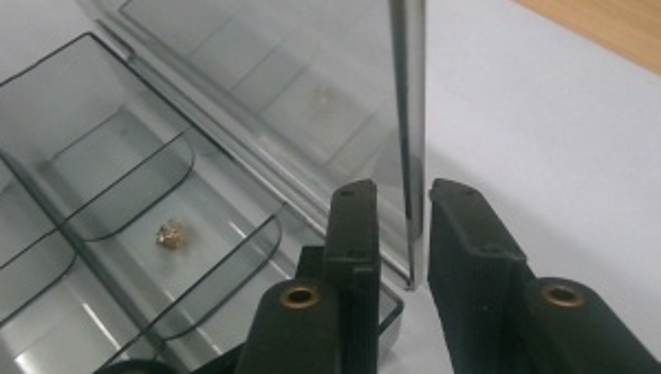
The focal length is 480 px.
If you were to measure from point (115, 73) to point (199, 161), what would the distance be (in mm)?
58

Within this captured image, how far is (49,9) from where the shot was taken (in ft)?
0.976

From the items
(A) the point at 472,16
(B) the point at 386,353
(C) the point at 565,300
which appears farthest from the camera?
(A) the point at 472,16

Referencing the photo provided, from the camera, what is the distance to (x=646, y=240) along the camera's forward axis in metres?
0.187

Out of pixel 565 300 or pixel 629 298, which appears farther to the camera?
pixel 629 298

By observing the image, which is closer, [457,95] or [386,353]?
[386,353]

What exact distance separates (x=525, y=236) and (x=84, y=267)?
7.13 inches

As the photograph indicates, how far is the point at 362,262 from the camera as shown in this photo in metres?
0.073

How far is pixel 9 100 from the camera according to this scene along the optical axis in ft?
0.666

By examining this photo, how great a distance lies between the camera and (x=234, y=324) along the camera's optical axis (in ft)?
0.600

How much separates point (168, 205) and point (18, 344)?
0.076 metres

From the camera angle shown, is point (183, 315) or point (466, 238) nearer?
point (466, 238)

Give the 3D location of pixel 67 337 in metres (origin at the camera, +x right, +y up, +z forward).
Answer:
(-0.100, -0.058, 0.187)

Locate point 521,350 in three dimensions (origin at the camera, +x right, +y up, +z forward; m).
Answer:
(0.027, -0.024, 0.067)

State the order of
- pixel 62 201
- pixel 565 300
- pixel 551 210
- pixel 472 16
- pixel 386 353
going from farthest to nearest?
pixel 472 16
pixel 62 201
pixel 551 210
pixel 386 353
pixel 565 300

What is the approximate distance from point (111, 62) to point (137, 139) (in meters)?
0.037

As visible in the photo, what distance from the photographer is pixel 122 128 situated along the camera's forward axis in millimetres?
239

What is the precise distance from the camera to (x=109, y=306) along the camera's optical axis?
191mm

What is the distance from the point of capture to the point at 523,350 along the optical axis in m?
0.066

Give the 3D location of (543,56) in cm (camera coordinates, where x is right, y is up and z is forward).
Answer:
(11.0, 6.8, 24.2)

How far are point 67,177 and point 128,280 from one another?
66mm

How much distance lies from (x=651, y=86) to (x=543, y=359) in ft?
0.728

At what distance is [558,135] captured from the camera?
0.711ft
